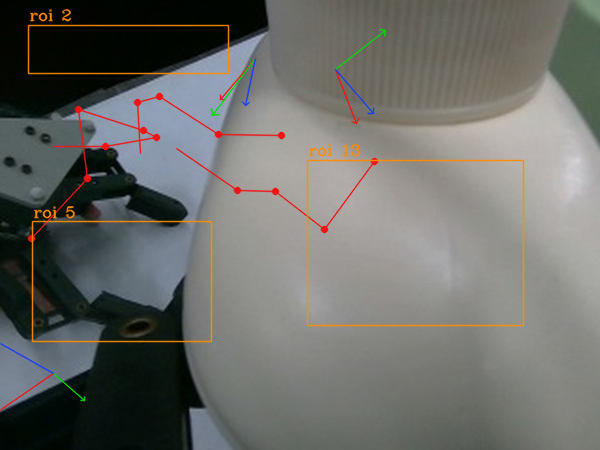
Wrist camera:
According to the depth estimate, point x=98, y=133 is 40 cm from the camera.
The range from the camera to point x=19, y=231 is 24 cm.
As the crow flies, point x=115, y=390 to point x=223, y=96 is 39 cm.
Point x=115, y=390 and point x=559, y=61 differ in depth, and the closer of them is point x=115, y=390.
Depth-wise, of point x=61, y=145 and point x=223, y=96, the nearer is point x=61, y=145.
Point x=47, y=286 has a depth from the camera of 25 cm.
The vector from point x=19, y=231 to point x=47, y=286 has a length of 3 cm.
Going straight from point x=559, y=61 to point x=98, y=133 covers 38 cm.
